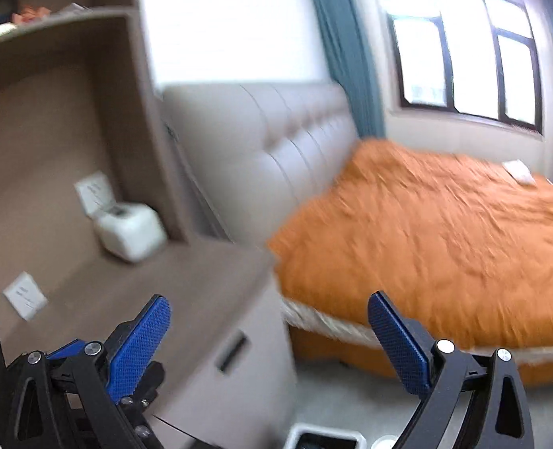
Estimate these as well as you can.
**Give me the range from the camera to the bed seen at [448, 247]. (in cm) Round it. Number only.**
73

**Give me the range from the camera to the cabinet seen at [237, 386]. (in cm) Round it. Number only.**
38

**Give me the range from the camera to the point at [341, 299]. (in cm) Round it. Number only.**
66

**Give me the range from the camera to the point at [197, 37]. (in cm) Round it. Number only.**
69

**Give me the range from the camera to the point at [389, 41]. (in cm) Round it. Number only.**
157

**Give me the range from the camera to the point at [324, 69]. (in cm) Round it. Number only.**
178

